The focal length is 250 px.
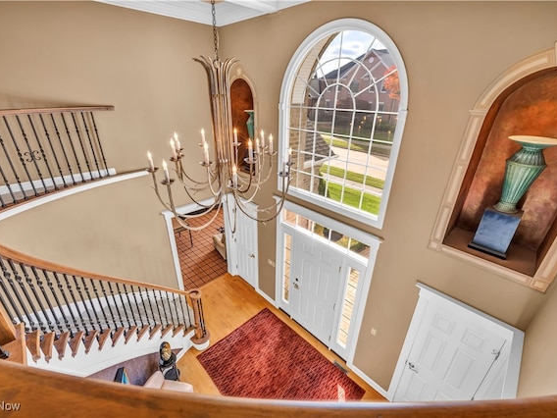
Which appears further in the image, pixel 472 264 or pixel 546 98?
pixel 472 264

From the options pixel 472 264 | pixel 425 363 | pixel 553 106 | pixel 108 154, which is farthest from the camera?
pixel 108 154

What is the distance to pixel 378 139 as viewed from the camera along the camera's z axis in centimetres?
291

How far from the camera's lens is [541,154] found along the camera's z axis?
1995 mm

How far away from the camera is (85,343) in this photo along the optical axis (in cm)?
260

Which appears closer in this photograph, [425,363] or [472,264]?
[472,264]

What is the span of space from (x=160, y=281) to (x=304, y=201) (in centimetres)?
329

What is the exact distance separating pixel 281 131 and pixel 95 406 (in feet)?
11.9

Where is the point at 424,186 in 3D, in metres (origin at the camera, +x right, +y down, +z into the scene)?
(1.51, -0.23, 2.58)

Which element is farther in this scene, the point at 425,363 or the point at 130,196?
the point at 130,196

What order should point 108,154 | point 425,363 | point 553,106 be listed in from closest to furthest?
point 553,106, point 425,363, point 108,154

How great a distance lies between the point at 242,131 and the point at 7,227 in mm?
3606

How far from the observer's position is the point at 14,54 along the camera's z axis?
9.17 ft

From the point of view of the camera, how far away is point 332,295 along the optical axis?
155 inches

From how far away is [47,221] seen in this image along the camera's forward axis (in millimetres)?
3256

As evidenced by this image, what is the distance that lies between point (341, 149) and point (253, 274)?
3.28 meters

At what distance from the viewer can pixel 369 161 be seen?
3076mm

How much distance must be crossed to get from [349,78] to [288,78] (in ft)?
2.76

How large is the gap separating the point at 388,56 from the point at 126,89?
3.52 meters

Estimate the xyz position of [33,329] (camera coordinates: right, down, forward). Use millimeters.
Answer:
(-2333, 1146, 2386)

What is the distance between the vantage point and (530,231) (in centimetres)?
246

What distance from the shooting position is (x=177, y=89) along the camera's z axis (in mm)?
4128

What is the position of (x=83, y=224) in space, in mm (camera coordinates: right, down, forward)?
(-2837, 222, 3644)
